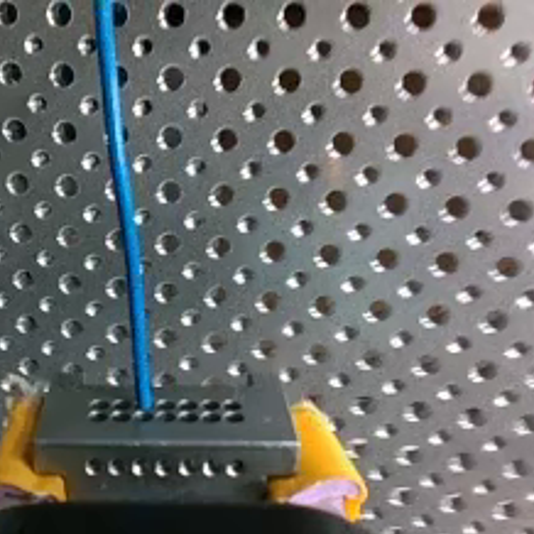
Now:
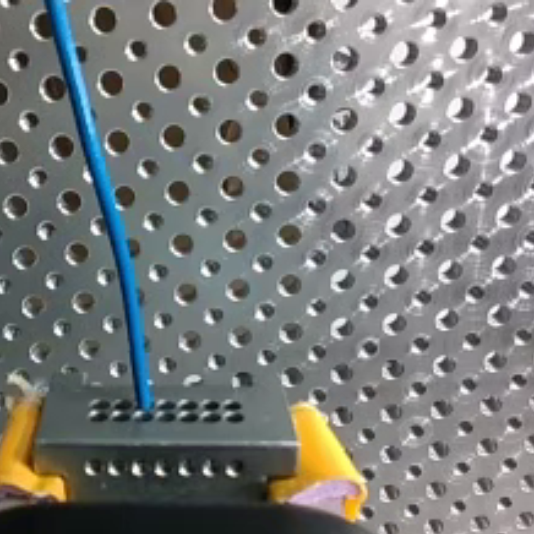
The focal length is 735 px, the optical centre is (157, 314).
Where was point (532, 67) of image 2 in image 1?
out of view
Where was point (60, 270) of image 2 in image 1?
[355, 324]
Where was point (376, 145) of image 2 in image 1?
out of view
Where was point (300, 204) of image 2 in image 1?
out of view
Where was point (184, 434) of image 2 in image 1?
moved
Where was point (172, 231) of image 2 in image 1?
[487, 306]
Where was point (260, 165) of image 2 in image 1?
out of view
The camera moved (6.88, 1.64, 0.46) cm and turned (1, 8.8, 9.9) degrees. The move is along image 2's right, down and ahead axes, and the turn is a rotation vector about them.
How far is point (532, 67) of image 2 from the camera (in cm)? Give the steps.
Match in image 1: out of view, so can't triangulate
Depth ≈ 25.3 cm
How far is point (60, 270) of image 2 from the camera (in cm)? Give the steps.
Match in image 1: (355, 324)
Lens distortion: small
Corrected for the turn = (355, 324) rotated by (-1, -8.8, -9.9) degrees = (238, 313)
Disparity in x = 238 - 60 = 178 px
Pixels from centre = 238 - 157 = 81 px
Depth = (focal length * move right - pixels from centre * move ahead) / disparity = (735 * 6.88 - 81 * 0.46) / 178 = (5056.8 - 37.26) / 178 = 5019.54 / 178 = 28.2 cm
